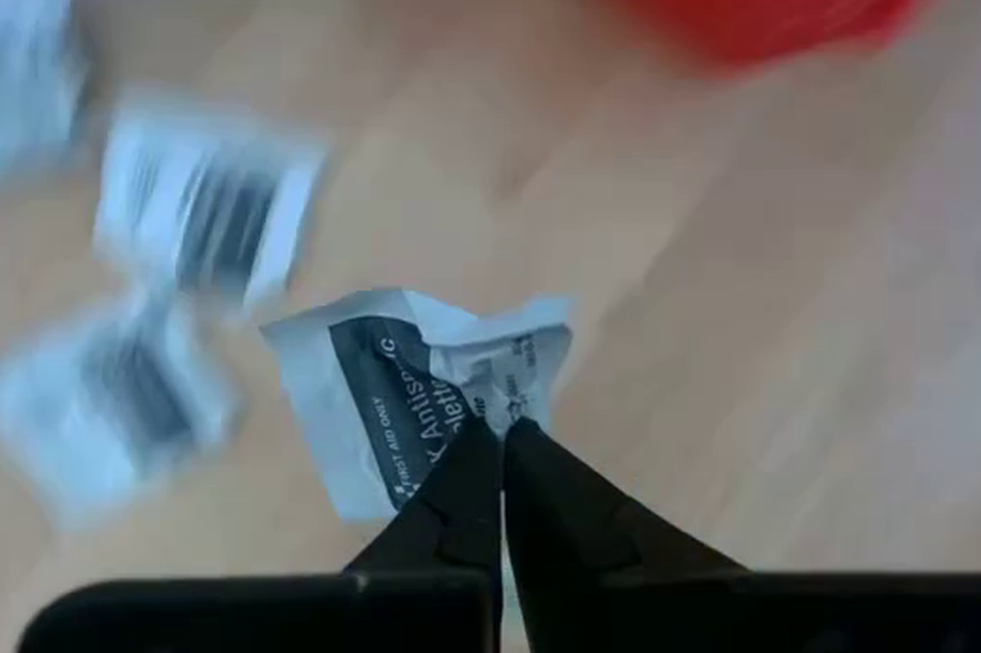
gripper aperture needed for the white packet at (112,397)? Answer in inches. approx. 2.3 inches
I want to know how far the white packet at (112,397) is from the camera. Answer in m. approx. 0.165 meters
